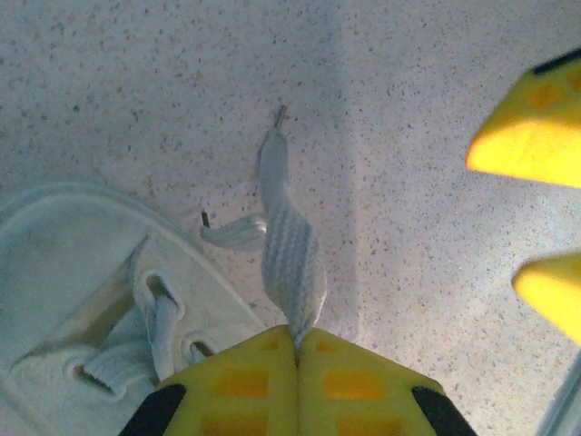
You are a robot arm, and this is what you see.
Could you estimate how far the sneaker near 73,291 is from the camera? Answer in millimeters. 130 mm
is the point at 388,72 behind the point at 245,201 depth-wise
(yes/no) Yes
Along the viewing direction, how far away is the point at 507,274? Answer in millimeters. 320 mm
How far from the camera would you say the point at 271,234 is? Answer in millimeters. 107 mm
